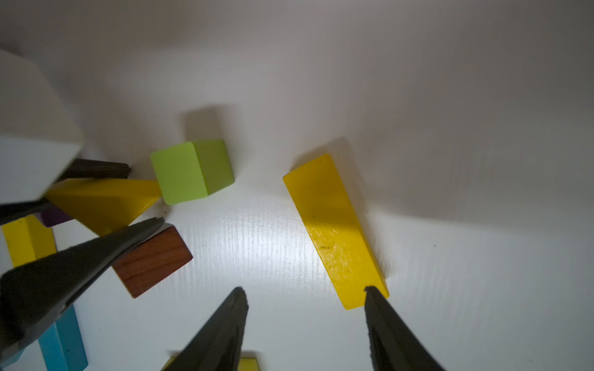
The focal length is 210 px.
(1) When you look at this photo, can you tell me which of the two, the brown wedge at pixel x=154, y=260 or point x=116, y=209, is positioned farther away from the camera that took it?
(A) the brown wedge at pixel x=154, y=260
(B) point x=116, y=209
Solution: (A)
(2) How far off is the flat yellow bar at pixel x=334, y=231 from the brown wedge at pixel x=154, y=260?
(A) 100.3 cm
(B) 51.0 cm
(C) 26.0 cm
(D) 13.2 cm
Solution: (D)
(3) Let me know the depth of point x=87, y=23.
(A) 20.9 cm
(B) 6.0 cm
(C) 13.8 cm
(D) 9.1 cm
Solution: (C)
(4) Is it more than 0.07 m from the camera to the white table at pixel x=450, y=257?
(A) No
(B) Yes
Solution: (B)
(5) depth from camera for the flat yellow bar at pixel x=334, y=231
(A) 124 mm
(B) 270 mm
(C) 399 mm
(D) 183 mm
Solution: (A)
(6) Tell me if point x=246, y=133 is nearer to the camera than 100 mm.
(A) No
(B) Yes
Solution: (A)
